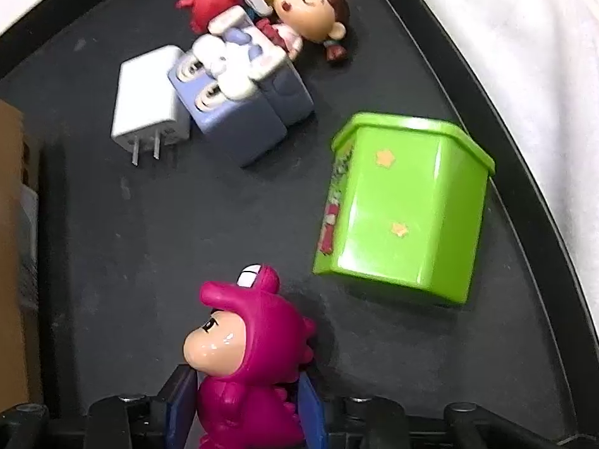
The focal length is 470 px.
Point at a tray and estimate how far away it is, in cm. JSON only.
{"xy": [131, 241], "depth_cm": 21.5}
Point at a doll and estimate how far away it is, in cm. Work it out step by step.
Position in the image: (250, 349)
Edge pixels: (185, 358), (299, 369)
Apparent span = √((299 − 185)² + (369 − 358)²) = 115 px
Physical span ≈ 3.2 cm
Depth = focal length × physical span ÷ apparent span = 470 × 3.2 ÷ 115 = 13.1 cm
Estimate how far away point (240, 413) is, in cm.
12.5
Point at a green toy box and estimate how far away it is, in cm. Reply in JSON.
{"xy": [404, 207], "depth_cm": 12.4}
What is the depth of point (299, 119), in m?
0.190
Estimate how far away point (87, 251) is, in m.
0.225
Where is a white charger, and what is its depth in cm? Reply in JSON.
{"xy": [151, 119], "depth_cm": 20.4}
